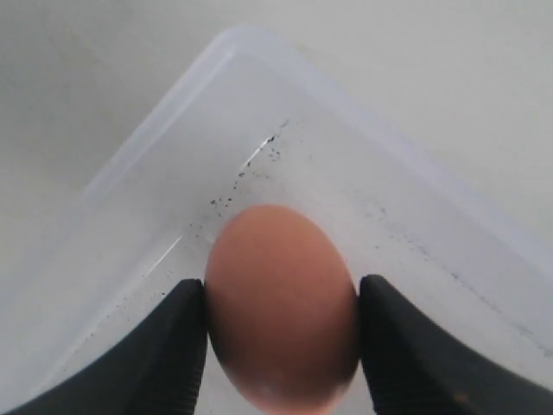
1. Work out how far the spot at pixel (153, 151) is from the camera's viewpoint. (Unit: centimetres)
Around 17.2 cm
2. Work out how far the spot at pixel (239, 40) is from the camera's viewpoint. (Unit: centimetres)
Around 17.5 cm
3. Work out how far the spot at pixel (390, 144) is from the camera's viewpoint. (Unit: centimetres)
Around 16.1 cm
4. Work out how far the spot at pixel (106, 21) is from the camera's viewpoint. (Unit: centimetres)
Around 18.4 cm
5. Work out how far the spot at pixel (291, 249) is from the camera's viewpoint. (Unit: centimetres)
Around 10.9 cm
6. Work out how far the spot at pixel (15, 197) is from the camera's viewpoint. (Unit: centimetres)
Around 17.6 cm
